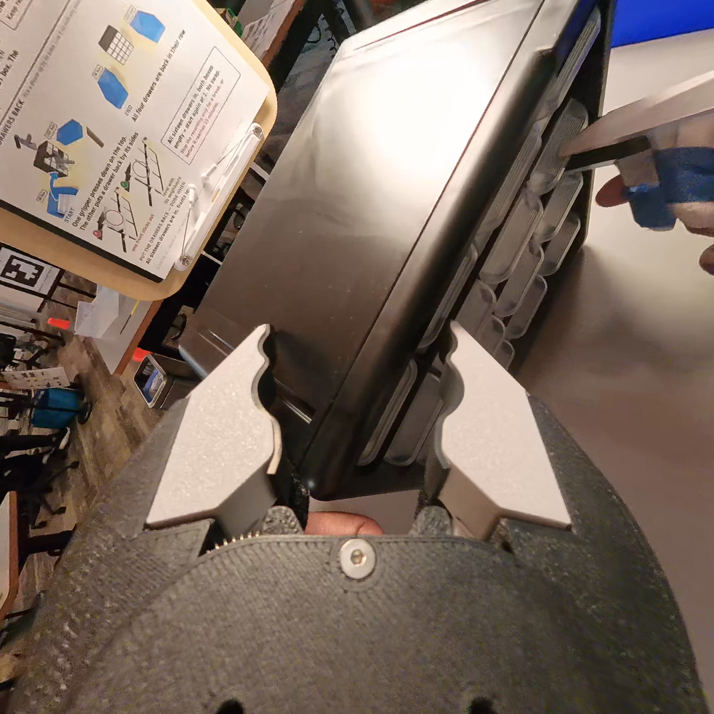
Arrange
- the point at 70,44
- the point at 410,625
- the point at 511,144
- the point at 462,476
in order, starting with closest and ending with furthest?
the point at 410,625 < the point at 462,476 < the point at 511,144 < the point at 70,44

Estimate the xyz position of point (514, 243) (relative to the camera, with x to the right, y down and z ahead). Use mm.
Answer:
(95, -68, 181)

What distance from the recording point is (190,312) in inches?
101.97

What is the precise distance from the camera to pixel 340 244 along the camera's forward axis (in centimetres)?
14.5

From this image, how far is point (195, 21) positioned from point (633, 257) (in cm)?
50.9

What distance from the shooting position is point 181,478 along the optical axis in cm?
6.8

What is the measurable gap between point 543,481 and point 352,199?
0.468 feet

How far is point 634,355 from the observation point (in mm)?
242

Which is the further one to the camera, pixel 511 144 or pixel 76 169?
pixel 76 169

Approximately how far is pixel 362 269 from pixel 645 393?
0.251 meters

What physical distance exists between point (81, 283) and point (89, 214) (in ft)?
18.049

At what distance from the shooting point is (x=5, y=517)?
5.590 ft

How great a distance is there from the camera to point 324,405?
12.1 cm

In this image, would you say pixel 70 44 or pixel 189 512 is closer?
pixel 189 512

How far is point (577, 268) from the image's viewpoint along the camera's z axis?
284 millimetres

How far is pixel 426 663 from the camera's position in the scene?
4.0cm

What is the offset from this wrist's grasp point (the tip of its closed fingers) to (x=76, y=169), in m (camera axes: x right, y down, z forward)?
(-0.296, -0.182, 0.163)

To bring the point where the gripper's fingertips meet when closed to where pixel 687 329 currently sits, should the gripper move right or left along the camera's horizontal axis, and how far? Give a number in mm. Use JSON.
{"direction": "right", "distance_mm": 253}

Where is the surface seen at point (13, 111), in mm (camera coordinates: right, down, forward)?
(-324, -232, 283)

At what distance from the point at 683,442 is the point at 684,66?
35.6 cm

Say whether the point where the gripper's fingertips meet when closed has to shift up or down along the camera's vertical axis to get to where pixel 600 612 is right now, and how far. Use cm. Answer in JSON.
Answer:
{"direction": "down", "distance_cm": 5.7}

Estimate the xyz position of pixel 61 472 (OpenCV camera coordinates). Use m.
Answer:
(-3.018, 1.176, 3.060)

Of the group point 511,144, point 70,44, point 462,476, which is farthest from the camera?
point 70,44

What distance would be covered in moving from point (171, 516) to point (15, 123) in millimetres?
446

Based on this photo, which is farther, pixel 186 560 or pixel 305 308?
pixel 305 308

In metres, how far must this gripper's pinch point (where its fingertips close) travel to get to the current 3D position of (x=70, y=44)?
0.419

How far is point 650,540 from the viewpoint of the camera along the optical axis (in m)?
0.207
